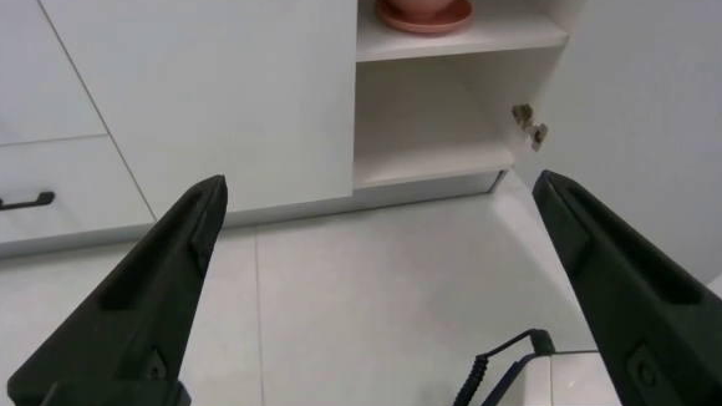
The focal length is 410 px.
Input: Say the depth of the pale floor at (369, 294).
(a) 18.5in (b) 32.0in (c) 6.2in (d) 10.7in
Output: b
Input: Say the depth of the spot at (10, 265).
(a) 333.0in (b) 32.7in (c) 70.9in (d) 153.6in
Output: b
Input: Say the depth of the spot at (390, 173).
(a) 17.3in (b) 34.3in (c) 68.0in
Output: b
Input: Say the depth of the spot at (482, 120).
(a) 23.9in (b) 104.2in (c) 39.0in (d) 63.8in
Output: c
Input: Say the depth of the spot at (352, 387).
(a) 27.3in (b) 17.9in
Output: a
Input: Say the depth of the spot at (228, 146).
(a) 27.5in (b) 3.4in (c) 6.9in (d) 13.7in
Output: a
